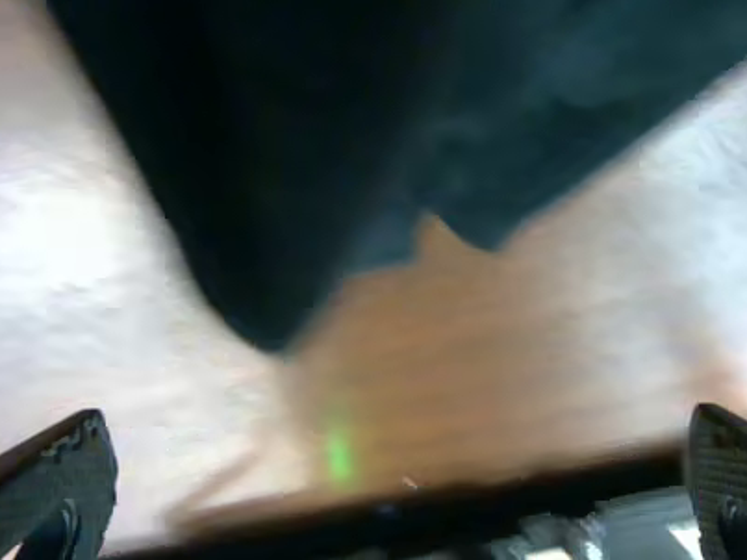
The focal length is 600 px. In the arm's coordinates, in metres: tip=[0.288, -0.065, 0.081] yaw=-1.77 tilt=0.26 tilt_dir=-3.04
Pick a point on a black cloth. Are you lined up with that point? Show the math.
Black cloth: at (364, 60)
Spot straight below the gripper: (377, 135)
Offset right in the picture ≈ -0.004 m
Offset up in the picture ≈ 0.023 m
Picture right, in the arm's axes = (cos(yaw), sin(yaw)) = (cos(-1.77), sin(-1.77)) = (-0.198, -0.980)
Picture up, in the arm's axes = (-sin(yaw), cos(yaw)) = (0.980, -0.198)
Move = offset right · picture right + offset up · picture up = -0.004 · (-0.198, -0.980) + 0.023 · (0.980, -0.198) = (0.023, -0.001) m
Target = tip + move = (0.288, -0.065) + (0.023, -0.001) = (0.311, -0.066) m
Length of the move = √(0.023² + (-0.001)²) = 0.023 m
Lined up (within 0.02 m)? 0.023 ≥ 0.02, so no
